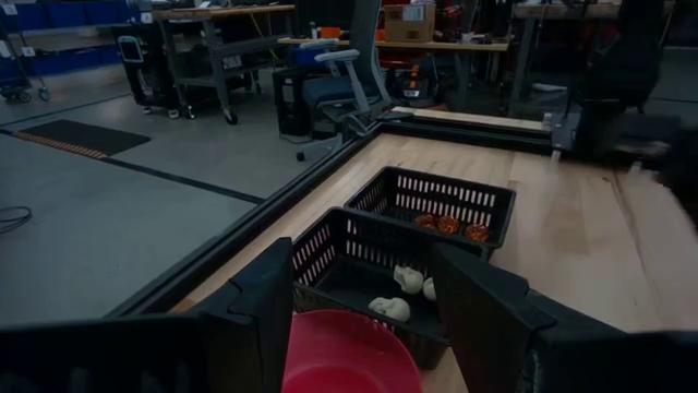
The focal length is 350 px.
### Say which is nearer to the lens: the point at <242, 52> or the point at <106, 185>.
the point at <106, 185>

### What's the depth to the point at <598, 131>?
0.53 m

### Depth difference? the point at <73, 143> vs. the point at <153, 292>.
2.74 m

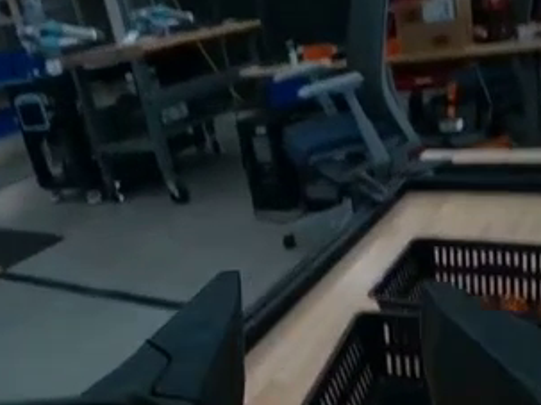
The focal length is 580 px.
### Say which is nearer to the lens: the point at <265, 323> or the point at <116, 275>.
the point at <265, 323>

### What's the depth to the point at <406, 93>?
2.72 m

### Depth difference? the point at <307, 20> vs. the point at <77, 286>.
1.15 m

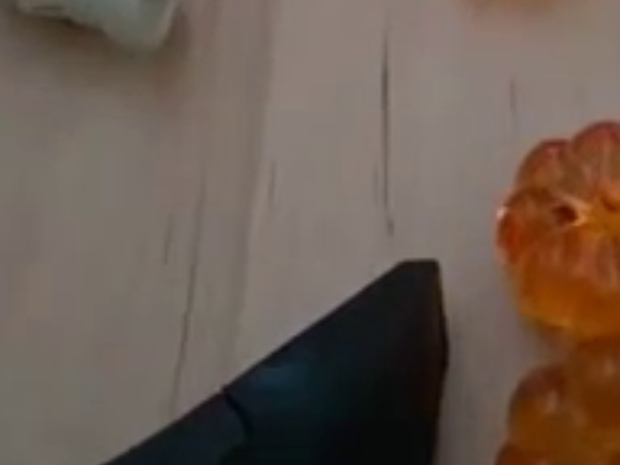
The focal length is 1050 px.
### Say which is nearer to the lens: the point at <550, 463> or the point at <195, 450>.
the point at <195, 450>

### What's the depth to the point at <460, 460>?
0.11 m

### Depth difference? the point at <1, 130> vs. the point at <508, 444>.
0.03 m

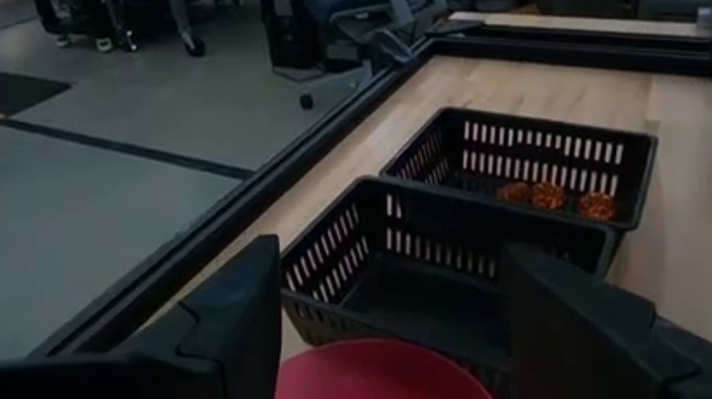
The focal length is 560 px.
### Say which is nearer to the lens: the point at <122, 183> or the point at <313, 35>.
the point at <122, 183>

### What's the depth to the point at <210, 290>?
0.08 m

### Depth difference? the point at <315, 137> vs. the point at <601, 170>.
0.13 m

